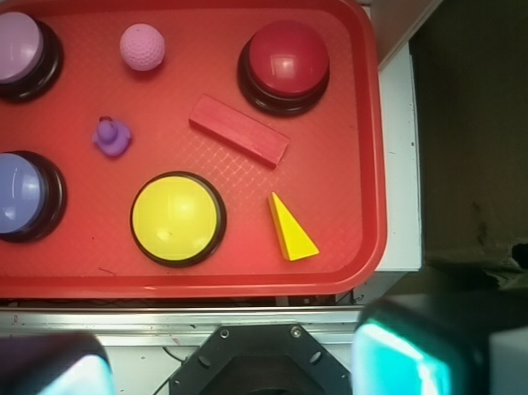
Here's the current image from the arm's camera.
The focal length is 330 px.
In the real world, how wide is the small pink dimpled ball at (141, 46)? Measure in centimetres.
I'd say 4 centimetres.
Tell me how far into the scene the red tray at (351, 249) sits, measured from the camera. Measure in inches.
Roughly 12 inches.
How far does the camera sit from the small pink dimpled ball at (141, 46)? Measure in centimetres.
Somewhere near 28 centimetres.
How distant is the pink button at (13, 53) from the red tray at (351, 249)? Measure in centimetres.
Around 36 centimetres, point to point.
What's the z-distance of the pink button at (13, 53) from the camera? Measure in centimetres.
The camera is 28 centimetres from the pink button at (13, 53).
